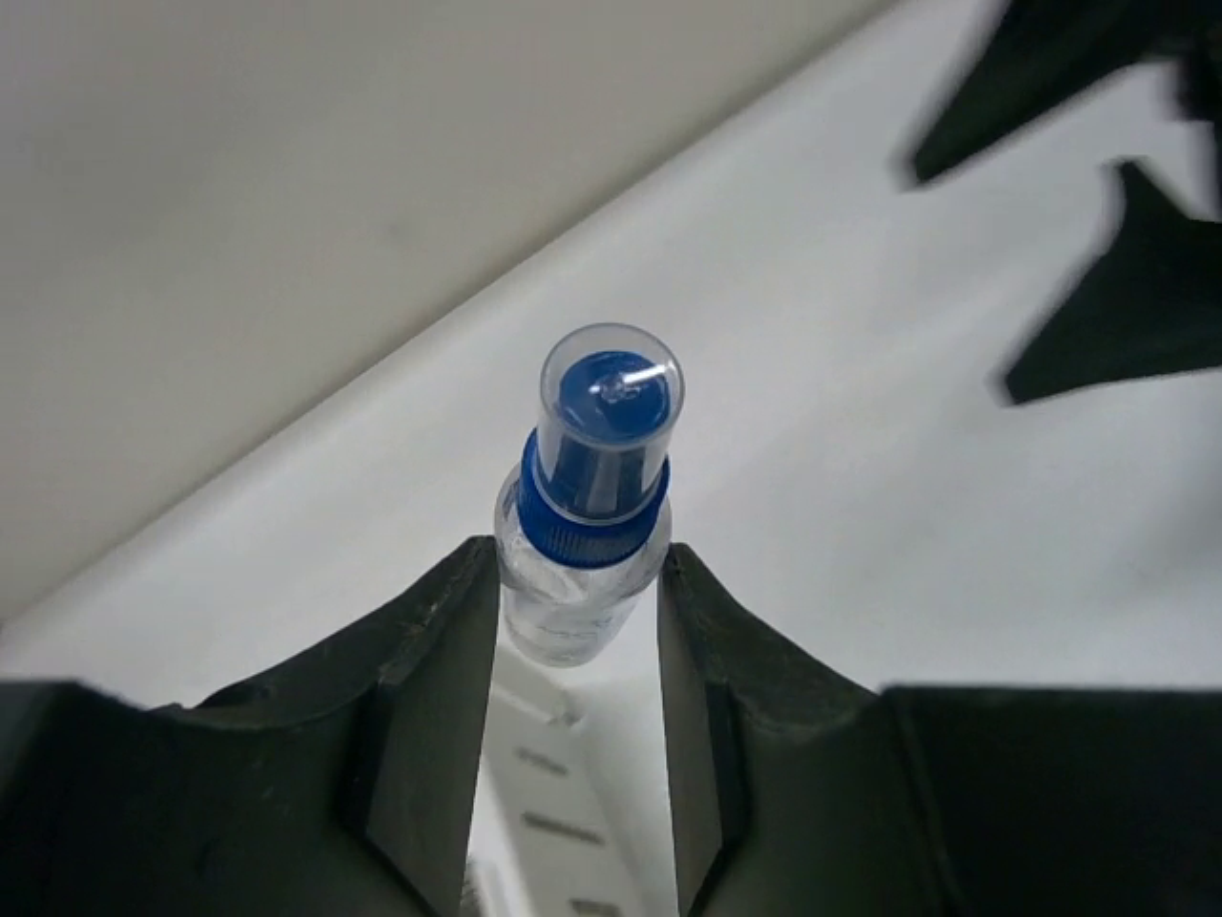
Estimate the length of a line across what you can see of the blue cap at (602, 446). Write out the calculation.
Actual size ≈ 2.0 cm
Endpoints: (534, 433), (665, 458)
Apparent size = sqrt((665 - 534)^2 + (458 - 433)^2) = 133 px
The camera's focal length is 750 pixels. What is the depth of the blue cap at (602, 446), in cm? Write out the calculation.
Depth = focal length * actual size / apparent size = 750 * 2.0 / 133 = 11.3 cm
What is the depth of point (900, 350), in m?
0.446
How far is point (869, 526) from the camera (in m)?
0.398
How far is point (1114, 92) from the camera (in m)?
0.484
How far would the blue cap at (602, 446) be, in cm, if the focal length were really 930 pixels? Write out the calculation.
Depth = focal length * actual size / apparent size = 930 * 2.0 / 133 = 14.0 cm
